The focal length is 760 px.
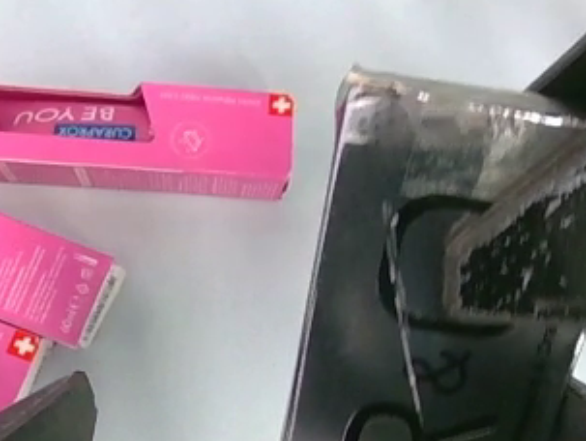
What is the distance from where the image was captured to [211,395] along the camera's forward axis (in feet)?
1.039

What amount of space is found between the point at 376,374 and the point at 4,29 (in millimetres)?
282

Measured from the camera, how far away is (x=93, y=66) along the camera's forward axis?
13.53 inches

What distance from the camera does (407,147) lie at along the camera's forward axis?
0.370 ft

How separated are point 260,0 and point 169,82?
0.192 feet

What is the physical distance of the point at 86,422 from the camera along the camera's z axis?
144mm

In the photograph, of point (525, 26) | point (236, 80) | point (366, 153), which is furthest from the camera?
point (525, 26)

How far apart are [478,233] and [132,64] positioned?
263 millimetres

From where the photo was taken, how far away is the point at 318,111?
1.162ft

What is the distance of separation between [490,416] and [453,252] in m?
0.030

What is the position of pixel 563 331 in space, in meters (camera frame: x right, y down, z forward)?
(0.044, 0.018, 0.119)

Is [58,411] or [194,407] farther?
[194,407]

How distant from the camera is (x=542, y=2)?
38.5cm

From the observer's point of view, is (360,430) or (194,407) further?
(194,407)

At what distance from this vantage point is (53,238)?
0.955 feet

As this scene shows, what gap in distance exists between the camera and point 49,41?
1.127 feet

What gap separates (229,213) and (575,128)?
235mm

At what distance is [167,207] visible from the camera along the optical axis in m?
0.333

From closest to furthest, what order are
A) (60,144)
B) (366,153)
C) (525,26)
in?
(366,153) < (60,144) < (525,26)

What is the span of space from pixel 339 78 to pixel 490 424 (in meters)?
0.257

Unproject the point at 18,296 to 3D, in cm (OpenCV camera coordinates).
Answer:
(-10.3, 2.9, 28.4)

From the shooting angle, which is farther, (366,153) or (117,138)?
(117,138)

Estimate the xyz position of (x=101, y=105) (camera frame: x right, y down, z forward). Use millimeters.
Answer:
(-79, -47, 320)
